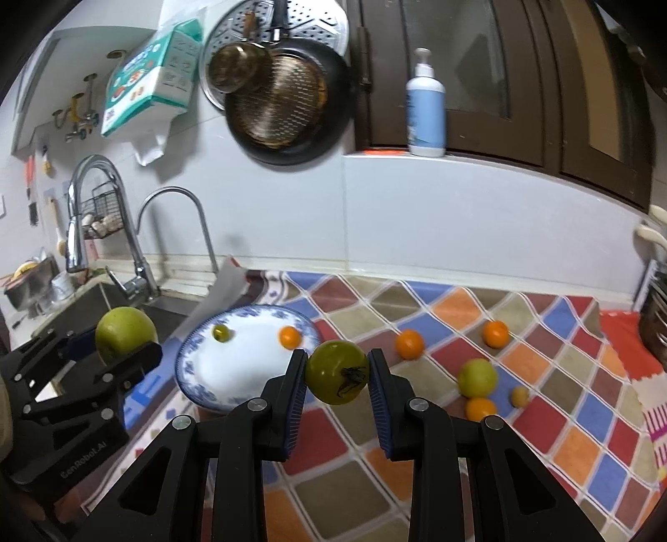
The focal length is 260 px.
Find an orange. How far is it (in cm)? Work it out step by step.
Location: (408, 341)
Edges: (397, 352), (422, 337)
Apparent size = sqrt((422 - 397)^2 + (352 - 337)^2) = 29 px
True size ≈ 3.8 cm
Depth = focal length * true size / apparent size = 260 * 3.8 / 29 = 34.1 cm
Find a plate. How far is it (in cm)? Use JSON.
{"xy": [219, 377], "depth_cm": 31.1}
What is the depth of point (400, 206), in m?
0.39
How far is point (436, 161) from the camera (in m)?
0.34
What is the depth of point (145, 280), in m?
0.51
